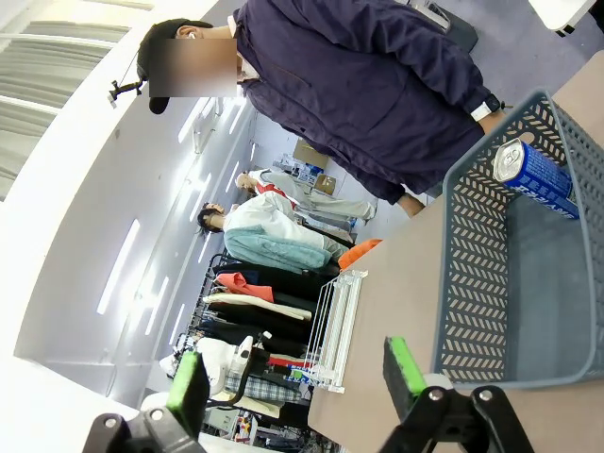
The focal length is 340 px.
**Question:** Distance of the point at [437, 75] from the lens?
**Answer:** 545 millimeters

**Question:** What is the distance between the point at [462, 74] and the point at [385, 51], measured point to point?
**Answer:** 149 millimeters

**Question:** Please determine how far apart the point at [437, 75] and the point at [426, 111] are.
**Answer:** 87 millimeters

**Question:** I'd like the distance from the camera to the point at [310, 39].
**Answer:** 584 millimeters

